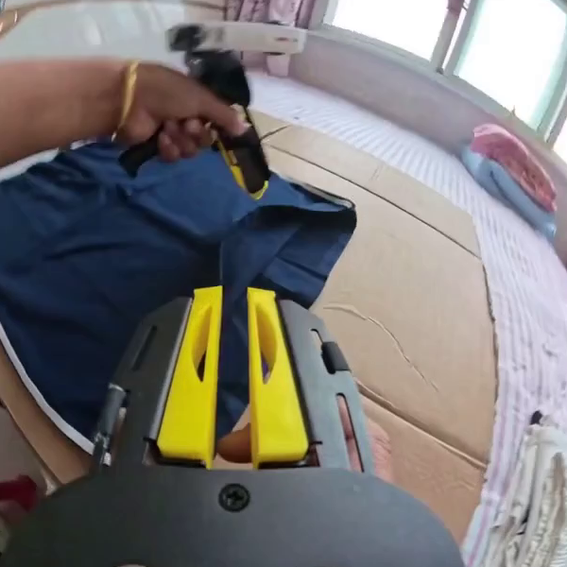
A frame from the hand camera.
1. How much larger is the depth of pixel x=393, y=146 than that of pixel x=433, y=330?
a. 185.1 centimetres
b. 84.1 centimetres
b. 84.1 centimetres
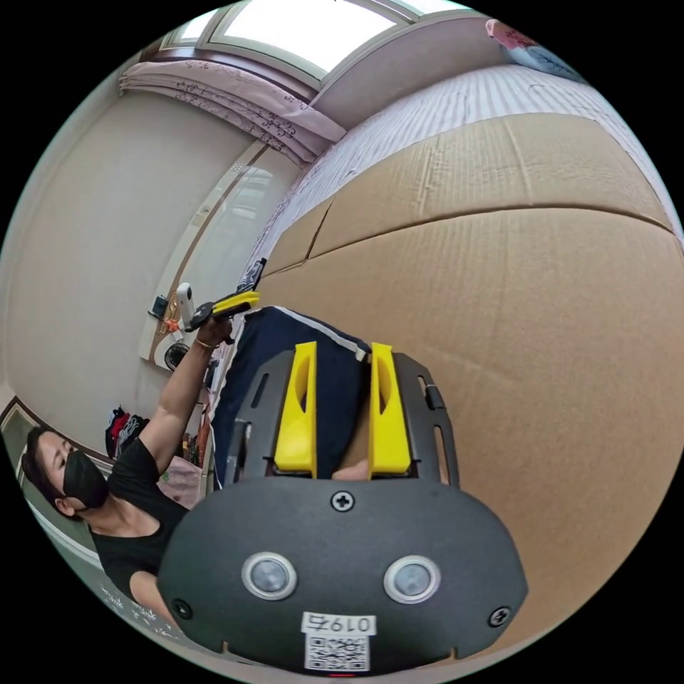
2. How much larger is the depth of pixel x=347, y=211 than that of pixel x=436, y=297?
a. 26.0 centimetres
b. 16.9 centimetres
a. 26.0 centimetres
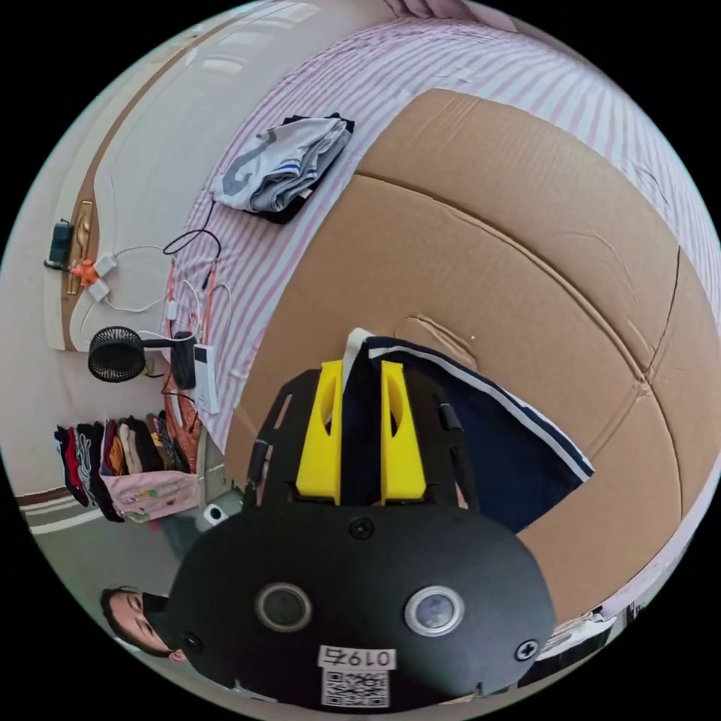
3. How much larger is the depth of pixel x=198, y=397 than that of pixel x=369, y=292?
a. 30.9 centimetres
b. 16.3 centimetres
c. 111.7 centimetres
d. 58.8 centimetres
a. 30.9 centimetres
